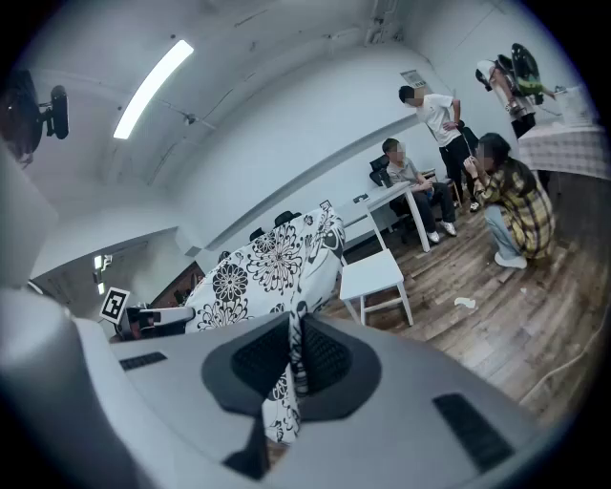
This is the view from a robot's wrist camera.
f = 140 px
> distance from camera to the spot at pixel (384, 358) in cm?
4.8 cm.
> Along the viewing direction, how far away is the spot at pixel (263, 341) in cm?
7.3 cm.
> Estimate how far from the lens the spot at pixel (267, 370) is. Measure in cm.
7.5 cm.
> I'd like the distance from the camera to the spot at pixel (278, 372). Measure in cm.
8.4 cm.
